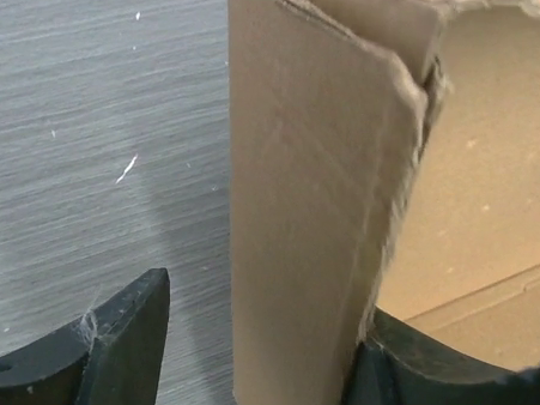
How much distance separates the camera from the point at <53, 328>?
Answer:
28.0 cm.
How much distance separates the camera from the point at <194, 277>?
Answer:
30.8 cm.
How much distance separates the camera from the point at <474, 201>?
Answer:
20.3 cm.
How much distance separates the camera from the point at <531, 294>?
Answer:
25.7 cm.
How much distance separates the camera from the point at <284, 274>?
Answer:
12.7 cm.
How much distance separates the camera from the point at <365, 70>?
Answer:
7.9 cm.
